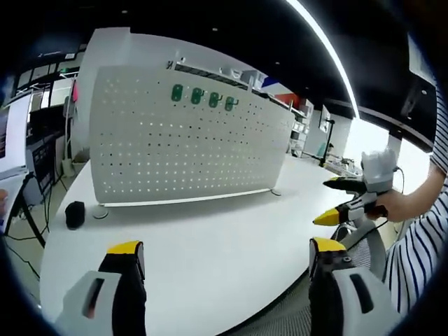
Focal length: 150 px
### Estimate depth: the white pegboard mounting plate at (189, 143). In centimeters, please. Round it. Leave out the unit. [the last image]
39

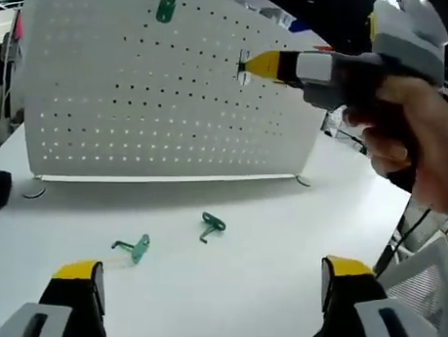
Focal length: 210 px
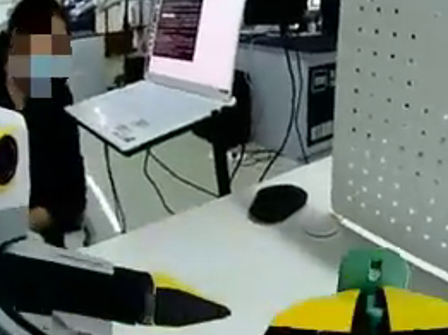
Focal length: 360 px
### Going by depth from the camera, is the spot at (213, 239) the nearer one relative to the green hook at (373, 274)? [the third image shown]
no

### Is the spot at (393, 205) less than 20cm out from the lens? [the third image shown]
no

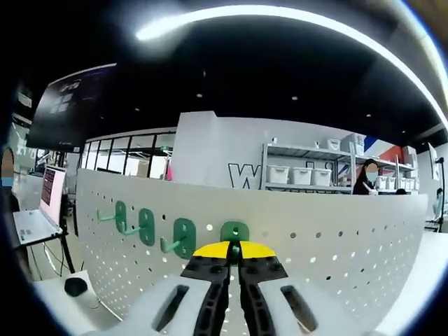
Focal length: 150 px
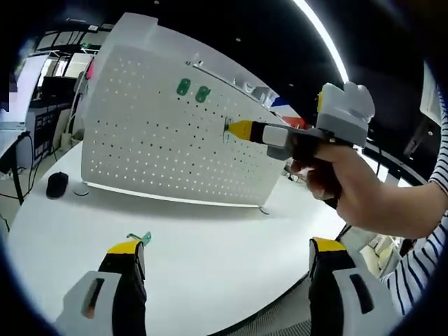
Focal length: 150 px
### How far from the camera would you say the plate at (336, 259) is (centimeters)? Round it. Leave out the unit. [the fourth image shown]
10

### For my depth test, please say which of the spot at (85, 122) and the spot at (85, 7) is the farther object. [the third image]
spot at (85, 7)

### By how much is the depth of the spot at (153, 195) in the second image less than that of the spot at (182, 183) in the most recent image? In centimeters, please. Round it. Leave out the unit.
6

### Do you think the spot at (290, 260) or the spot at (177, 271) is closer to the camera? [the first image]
spot at (177, 271)

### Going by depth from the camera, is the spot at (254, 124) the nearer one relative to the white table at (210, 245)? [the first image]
no

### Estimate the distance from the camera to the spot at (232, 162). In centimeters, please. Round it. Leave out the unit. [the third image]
244

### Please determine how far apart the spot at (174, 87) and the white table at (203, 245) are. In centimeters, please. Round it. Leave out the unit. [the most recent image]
38

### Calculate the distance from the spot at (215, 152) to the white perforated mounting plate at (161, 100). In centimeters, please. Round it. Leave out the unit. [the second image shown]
16

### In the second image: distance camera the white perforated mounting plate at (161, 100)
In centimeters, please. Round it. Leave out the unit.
32

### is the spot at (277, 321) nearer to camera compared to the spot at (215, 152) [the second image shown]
yes

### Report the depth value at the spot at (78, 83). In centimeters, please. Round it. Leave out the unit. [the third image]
393

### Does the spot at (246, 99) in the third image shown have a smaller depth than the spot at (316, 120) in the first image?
yes

